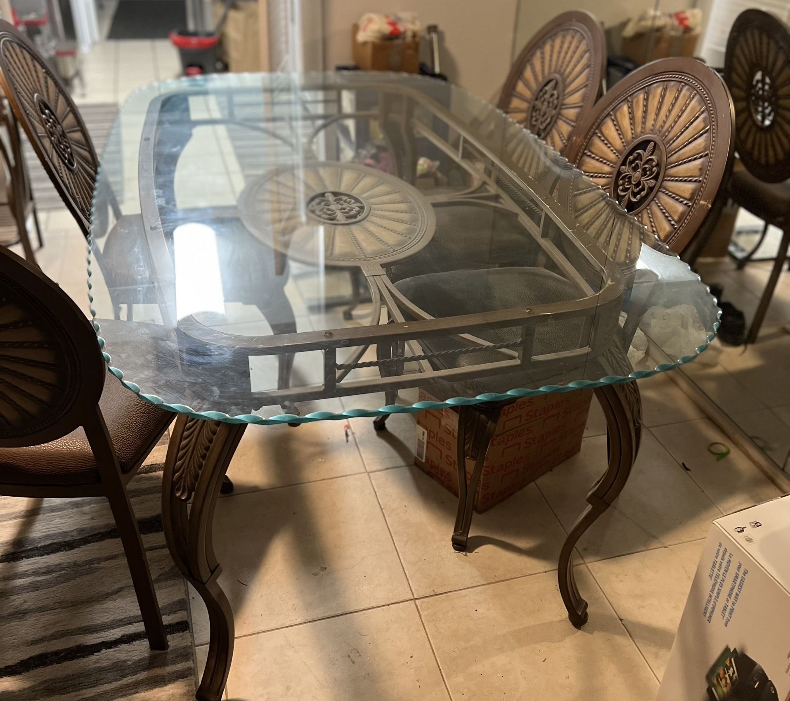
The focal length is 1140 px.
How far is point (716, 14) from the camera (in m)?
3.19
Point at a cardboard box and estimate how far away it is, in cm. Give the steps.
Pixel: (510, 443)
Edge pixels: (415, 464), (586, 423)
Size in pixels = sqrt((586 - 415)**2 + (464 - 423)**2) = 176 px
Actual size ~ 40.2 cm
Distance = focal length * actual size / size in pixels = 1140 * 40.2 / 176 = 260.4 cm
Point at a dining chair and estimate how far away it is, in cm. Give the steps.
Pixel: (643, 181)
Edge pixels: (453, 544), (710, 70)
Size in pixels = sqrt((710 - 453)**2 + (544 - 70)**2) = 539 px
Actual size ~ 112.8 cm
Distance = focal length * actual size / size in pixels = 1140 * 112.8 / 539 = 238.6 cm
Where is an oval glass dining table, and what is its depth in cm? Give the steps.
Pixel: (363, 280)
Edge pixels: (93, 257), (714, 309)
Size in pixels = sqrt((714 - 93)**2 + (309 - 257)**2) = 623 px
Actual size ~ 124.5 cm
Distance = focal length * actual size / size in pixels = 1140 * 124.5 / 623 = 227.8 cm
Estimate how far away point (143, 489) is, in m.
2.63
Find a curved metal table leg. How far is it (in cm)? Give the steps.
Pixel: (606, 484)
Edge pixels: (569, 619), (633, 382)
Size in pixels = sqrt((633 - 569)**2 + (619 - 382)**2) = 245 px
Actual size ~ 47.2 cm
Distance = focal length * actual size / size in pixels = 1140 * 47.2 / 245 = 219.6 cm
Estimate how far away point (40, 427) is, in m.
1.97
